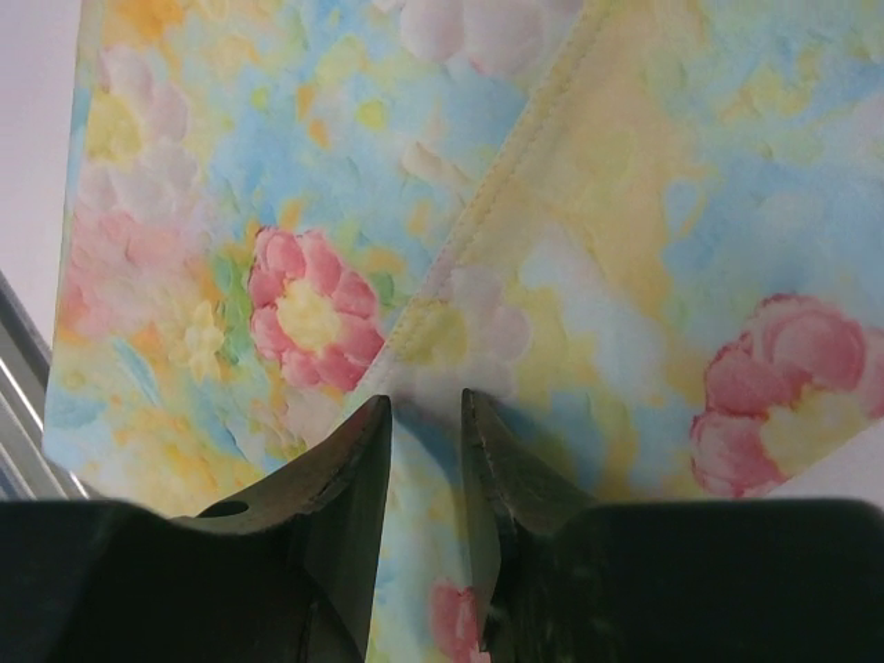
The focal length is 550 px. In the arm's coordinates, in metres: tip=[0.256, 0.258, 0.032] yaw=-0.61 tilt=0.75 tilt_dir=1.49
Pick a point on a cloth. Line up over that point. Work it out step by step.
Cloth: pixel (655, 276)
Going straight down, the gripper lands at: (425, 406)
Gap right in the picture ≈ 0.057 m
Gap up in the picture ≈ 0.040 m
Picture right, in the arm's axes = (cos(yaw), sin(yaw)) = (cos(-0.61), sin(-0.61)) = (0.820, -0.573)
Picture up, in the arm's axes = (-sin(yaw), cos(yaw)) = (0.573, 0.820)
Move = gap right × picture right + gap up × picture up = 0.057 × (0.820, -0.573) + 0.040 × (0.573, 0.820) = (0.070, 0.000) m
Target = tip + move = (0.256, 0.258) + (0.070, 0.000) = (0.326, 0.258) m
Distance to move = √(0.070² + 0.000²) = 0.070 m
Lined up already (within 0.02 m)? 0.070 ≥ 0.02, so no
